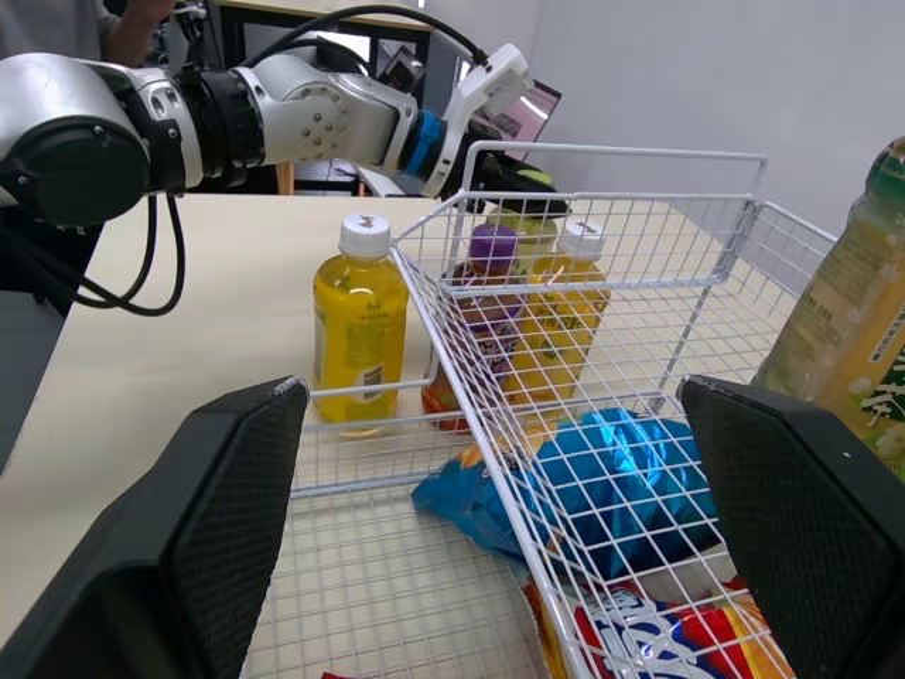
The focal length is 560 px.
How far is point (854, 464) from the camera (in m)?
0.07
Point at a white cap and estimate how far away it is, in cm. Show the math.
Pixel: (365, 232)
Edges: (363, 258), (366, 215)
Span in the image = sqrt((366 - 363)^2 + (258 - 215)^2) = 43 px
True span ≈ 2.5 cm
Distance from the camera = focal length * true span / span in the image = 560 * 2.5 / 43 = 32.6 cm
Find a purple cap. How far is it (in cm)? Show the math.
Pixel: (495, 241)
Edges: (470, 244), (515, 249)
Span in the image = sqrt((515 - 470)^2 + (249 - 244)^2) = 45 px
True span ≈ 2.4 cm
Distance from the camera = focal length * true span / span in the image = 560 * 2.4 / 45 = 29.9 cm
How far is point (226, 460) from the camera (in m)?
0.07
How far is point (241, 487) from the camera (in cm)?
7.0
